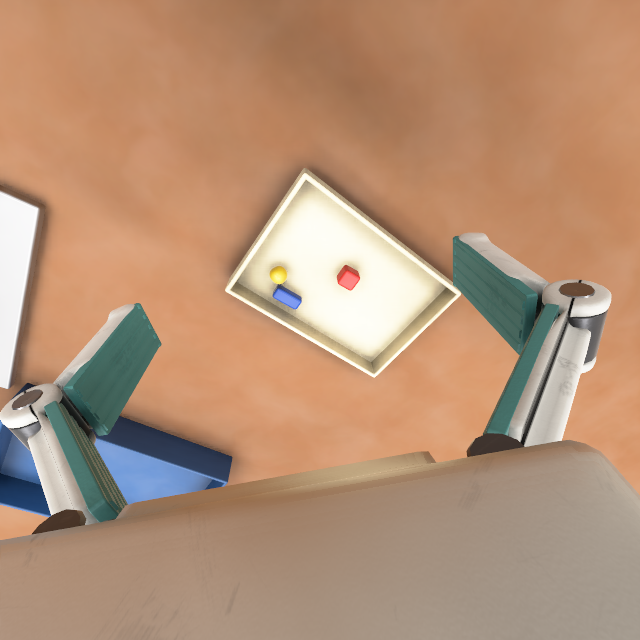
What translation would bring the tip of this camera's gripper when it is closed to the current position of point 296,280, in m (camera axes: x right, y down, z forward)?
(-0.006, -0.014, 0.078)

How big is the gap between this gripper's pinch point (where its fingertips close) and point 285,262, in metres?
0.077

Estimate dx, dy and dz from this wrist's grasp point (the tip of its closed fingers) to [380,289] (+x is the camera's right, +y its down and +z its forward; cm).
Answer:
(5.3, -0.8, 8.5)

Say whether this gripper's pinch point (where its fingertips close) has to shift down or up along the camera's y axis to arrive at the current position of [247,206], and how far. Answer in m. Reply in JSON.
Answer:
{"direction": "up", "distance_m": 0.057}

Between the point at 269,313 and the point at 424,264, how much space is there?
0.106 metres

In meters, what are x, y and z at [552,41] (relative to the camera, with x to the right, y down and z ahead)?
(0.120, -0.144, 0.188)

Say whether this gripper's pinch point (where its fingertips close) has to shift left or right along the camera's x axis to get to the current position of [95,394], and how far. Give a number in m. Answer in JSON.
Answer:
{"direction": "left", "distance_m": 0.069}

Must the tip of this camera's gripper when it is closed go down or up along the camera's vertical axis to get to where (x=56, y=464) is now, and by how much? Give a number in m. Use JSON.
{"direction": "down", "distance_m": 0.049}

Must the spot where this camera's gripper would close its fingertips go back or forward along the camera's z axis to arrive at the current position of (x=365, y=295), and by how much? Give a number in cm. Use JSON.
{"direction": "forward", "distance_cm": 8.7}

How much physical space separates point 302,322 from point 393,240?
0.289 ft

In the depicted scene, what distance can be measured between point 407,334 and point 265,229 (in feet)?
0.418

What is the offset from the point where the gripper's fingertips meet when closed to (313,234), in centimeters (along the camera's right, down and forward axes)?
(0.6, -4.2, 6.2)

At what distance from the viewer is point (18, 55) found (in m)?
0.182

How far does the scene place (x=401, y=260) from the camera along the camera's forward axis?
0.246 m

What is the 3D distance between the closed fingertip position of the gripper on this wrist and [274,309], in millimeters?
85

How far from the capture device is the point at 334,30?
182 mm

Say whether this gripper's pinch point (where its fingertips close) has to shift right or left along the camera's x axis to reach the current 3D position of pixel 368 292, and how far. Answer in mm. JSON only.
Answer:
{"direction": "right", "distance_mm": 44}

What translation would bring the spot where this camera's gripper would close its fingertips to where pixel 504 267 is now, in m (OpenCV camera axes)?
(0.075, -0.005, -0.044)

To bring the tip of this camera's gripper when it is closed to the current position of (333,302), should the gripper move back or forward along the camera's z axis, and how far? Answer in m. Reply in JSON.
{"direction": "forward", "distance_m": 0.089}

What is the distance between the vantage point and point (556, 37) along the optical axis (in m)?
0.187
